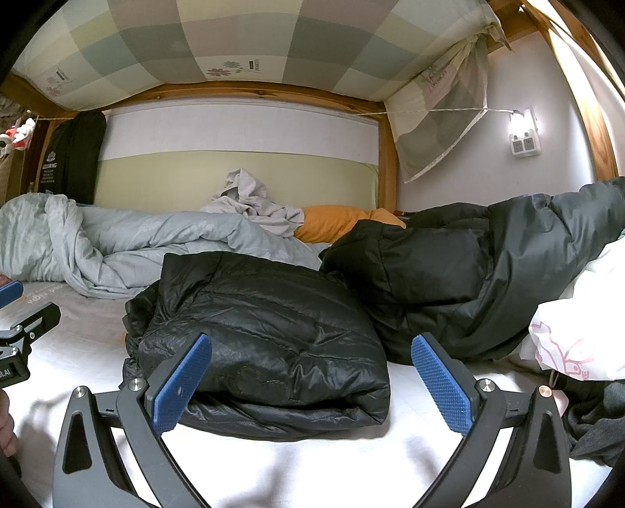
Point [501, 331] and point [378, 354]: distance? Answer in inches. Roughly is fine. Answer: Approximately 6 in
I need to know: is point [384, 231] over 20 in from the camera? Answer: No
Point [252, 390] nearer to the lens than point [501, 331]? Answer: Yes
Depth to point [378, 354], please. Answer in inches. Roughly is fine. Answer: Approximately 8 in
